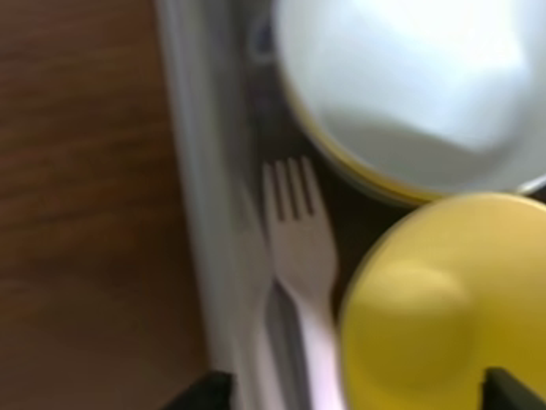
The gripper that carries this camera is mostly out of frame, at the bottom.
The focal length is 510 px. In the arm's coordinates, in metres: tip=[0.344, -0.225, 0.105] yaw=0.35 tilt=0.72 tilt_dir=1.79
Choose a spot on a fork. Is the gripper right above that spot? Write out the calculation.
Fork: pixel (303, 253)
Going straight down, the gripper lands at: (309, 371)
Error right in the picture ≈ -0.004 m
Error up in the picture ≈ 0.048 m
Picture right, in the arm's axes = (cos(yaw), sin(yaw)) = (cos(0.35), sin(0.35)) = (0.939, 0.343)
Picture up, in the arm's axes = (-sin(yaw), cos(yaw)) = (-0.343, 0.939)
Move = error right * picture right + error up * picture up = -0.004 * (0.939, 0.343) + 0.048 * (-0.343, 0.939) = (-0.020, 0.044) m
Goal = tip + move = (0.344, -0.225) + (-0.020, 0.044) = (0.324, -0.181) m
Length of the move = sqrt((-0.020)^2 + 0.044^2) = 0.048 m
Lined up (within 0.02 m)? 0.048 >= 0.02, so no
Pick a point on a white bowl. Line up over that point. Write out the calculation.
White bowl: pixel (452, 40)
Going straight down, the gripper lands at: (309, 371)
Error right in the picture ≈ 0.057 m
Error up in the picture ≈ 0.138 m
Picture right, in the arm's axes = (cos(yaw), sin(yaw)) = (cos(0.35), sin(0.35)) = (0.939, 0.343)
Picture up, in the arm's axes = (-sin(yaw), cos(yaw)) = (-0.343, 0.939)
Move = error right * picture right + error up * picture up = 0.057 * (0.939, 0.343) + 0.138 * (-0.343, 0.939) = (0.006, 0.149) m
Goal = tip + move = (0.344, -0.225) + (0.006, 0.149) = (0.350, -0.076) m
Length of the move = sqrt(0.006^2 + 0.149^2) = 0.149 m
Lined up before the move (within 0.02 m)? 0.149 >= 0.02, so no
